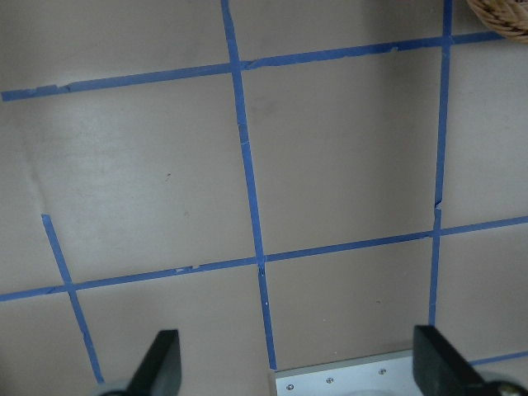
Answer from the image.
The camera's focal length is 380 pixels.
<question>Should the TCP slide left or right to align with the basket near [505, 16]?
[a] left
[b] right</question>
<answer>[b] right</answer>
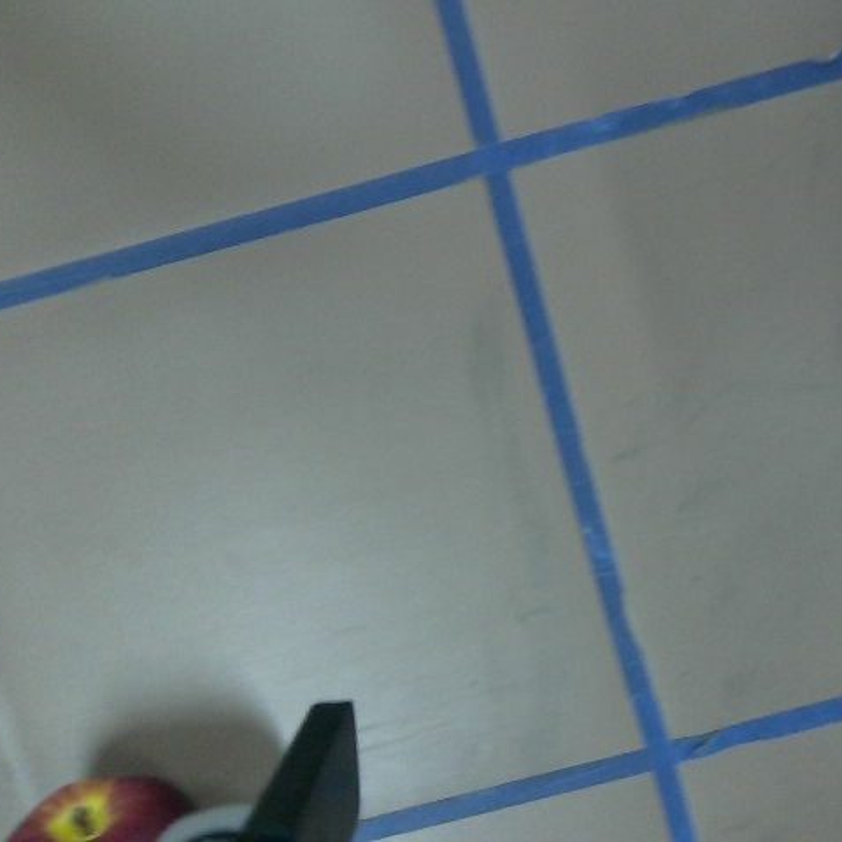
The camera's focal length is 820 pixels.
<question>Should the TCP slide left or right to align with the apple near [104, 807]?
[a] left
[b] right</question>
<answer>[a] left</answer>
